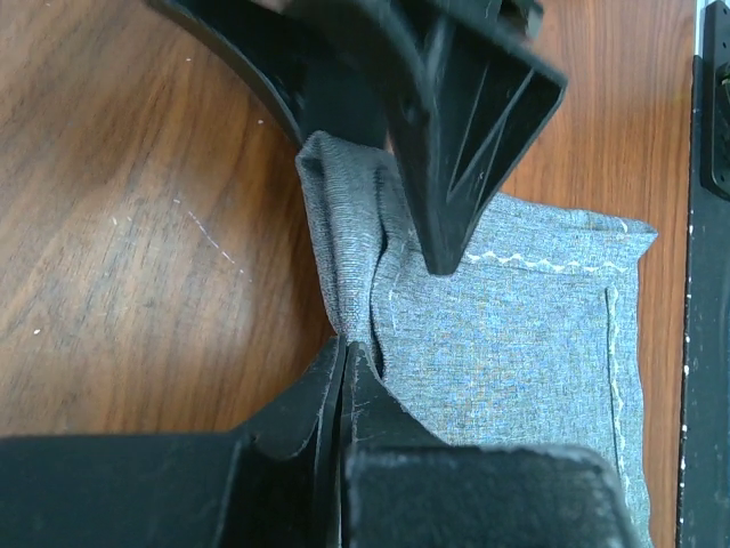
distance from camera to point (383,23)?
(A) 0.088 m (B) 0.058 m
A
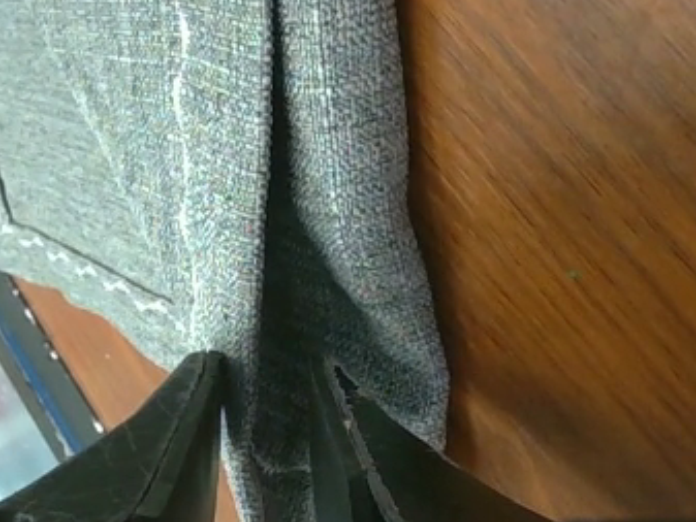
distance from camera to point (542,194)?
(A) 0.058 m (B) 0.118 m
B
